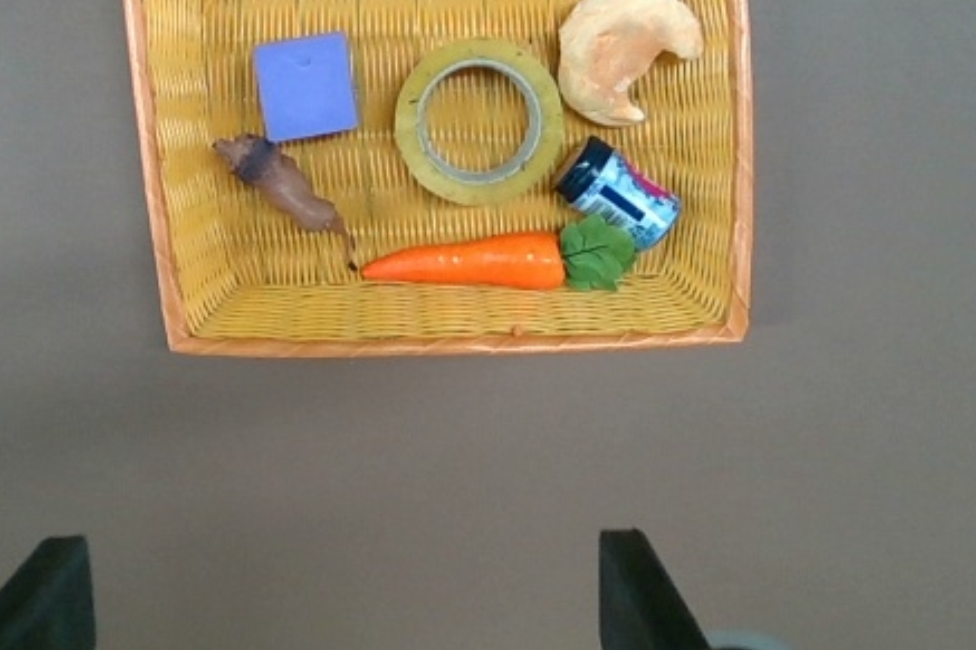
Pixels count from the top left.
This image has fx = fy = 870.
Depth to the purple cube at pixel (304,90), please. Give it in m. about 0.558 m
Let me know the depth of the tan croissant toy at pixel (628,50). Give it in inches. about 22.0 in
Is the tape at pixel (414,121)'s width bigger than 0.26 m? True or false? false
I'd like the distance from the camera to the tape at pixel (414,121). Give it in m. about 0.576 m
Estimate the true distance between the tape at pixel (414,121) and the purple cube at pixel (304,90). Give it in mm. about 75 mm
